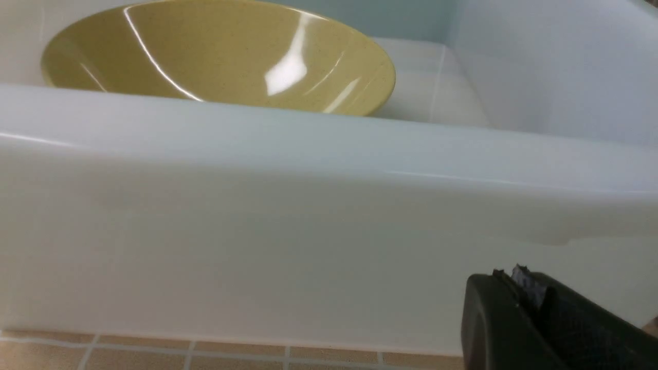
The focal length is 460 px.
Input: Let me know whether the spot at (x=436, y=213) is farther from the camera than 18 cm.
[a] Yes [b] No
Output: b
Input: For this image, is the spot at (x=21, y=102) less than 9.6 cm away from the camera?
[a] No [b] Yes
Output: a
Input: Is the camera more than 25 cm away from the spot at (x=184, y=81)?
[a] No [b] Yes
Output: b
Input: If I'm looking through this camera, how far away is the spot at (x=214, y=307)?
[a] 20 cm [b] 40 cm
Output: a
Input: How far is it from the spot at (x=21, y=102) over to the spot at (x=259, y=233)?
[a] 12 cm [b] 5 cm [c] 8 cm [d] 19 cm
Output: c
